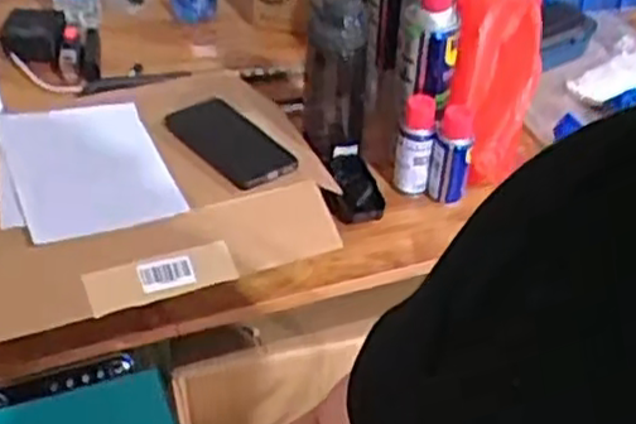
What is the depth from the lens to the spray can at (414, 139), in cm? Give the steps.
Edges: (423, 94), (407, 196)
Actual size across the view ≈ 12.2 cm
Size in pixels = sqrt((423 - 407)^2 + (196 - 94)^2) = 103 px
Focal length ≈ 830 px
Depth = focal length * actual size / size in pixels = 830 * 12.2 / 103 = 98.3 cm
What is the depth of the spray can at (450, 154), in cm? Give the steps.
Edges: (459, 105), (444, 205)
Actual size across the view ≈ 11.8 cm
Size in pixels = sqrt((459 - 444)^2 + (205 - 105)^2) = 101 px
Depth = focal length * actual size / size in pixels = 830 * 11.8 / 101 = 97.0 cm
